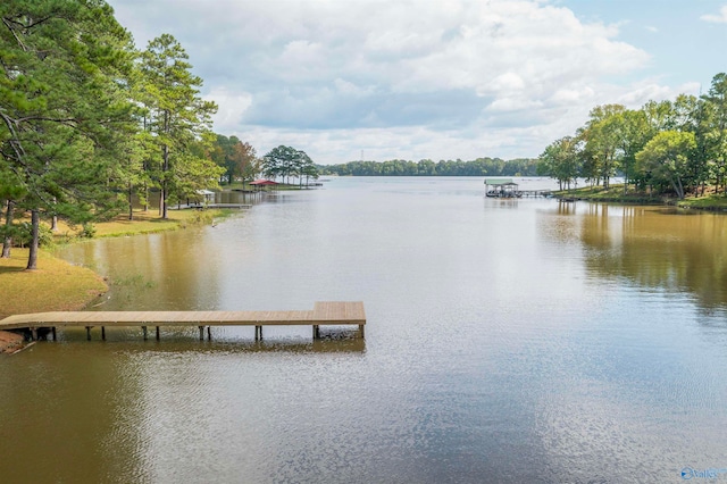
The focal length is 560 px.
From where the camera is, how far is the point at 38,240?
24.2 metres

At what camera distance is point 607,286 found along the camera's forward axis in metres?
23.9

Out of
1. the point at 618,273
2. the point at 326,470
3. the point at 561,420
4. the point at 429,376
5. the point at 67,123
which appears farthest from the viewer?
the point at 618,273

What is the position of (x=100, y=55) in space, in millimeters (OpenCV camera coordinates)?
(-7881, -5600, 16766)

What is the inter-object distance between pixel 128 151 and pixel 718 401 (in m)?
29.2

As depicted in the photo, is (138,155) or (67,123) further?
(138,155)

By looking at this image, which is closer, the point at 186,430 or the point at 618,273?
the point at 186,430

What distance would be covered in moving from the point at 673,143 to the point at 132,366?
7762 cm

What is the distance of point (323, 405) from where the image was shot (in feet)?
39.8

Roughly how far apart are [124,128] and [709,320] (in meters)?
19.8

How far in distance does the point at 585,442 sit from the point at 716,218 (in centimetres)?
5473

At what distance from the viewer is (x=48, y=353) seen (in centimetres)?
1541

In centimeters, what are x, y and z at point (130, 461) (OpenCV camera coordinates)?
(-413, 389, 989)

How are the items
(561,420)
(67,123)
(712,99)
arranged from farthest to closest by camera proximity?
(712,99) → (67,123) → (561,420)

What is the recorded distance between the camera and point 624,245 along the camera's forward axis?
3659cm

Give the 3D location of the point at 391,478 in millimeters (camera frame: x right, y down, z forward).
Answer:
(470, 3999, 9445)

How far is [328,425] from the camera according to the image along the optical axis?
36.8 feet

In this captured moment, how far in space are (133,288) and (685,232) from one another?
40536 mm

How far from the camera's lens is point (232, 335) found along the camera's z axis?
669 inches

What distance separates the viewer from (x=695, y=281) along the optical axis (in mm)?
25047

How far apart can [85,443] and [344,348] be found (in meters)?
7.16

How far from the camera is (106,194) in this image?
16.3 m

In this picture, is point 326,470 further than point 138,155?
No
